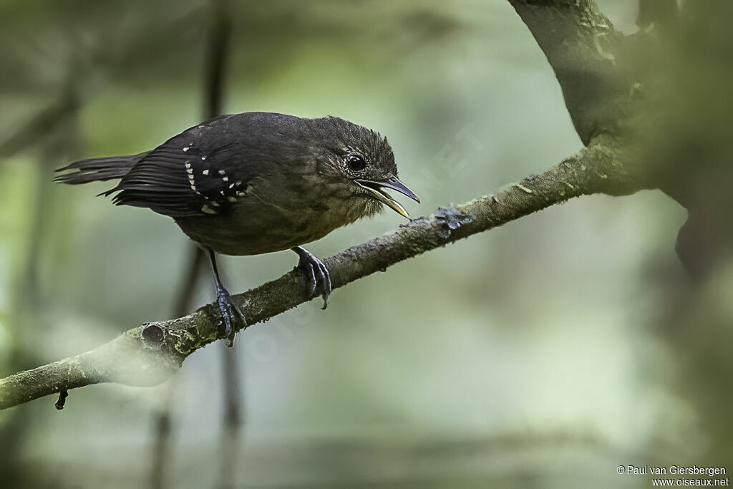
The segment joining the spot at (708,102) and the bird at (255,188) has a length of 0.157 meters.
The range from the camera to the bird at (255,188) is 0.362 meters.
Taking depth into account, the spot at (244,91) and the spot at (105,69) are 0.058 meters apart.
